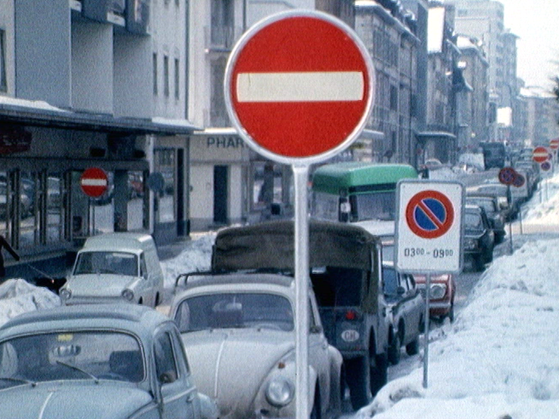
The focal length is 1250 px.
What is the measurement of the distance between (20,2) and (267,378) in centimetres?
2071

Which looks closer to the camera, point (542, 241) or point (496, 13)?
point (542, 241)

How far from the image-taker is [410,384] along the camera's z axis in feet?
35.7

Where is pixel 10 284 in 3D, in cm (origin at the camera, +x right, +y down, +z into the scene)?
(-484, 135, 2256)

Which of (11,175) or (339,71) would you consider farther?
(11,175)

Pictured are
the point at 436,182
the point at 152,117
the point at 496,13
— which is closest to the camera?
the point at 436,182

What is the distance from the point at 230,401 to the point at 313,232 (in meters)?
6.47

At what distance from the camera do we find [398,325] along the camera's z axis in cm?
1712

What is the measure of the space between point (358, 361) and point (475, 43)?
67.4 m

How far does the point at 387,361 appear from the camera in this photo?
16696mm

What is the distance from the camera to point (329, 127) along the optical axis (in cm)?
431

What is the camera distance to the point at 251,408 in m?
10.0

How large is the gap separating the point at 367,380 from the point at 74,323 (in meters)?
7.01

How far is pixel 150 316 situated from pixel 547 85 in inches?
1329

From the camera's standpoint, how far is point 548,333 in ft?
48.5

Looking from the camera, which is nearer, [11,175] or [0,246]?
[0,246]

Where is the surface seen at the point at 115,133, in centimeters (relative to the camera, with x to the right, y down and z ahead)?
(-506, -236, 3873)

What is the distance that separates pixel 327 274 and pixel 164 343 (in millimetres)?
8343

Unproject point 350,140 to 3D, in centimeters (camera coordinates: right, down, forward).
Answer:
(24, -24, 432)

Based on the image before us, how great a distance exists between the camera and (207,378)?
400 inches

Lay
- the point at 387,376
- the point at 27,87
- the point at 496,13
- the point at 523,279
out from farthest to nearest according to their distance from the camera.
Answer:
1. the point at 496,13
2. the point at 27,87
3. the point at 523,279
4. the point at 387,376

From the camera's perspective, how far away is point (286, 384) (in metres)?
10.00

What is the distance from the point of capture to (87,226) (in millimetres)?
35096
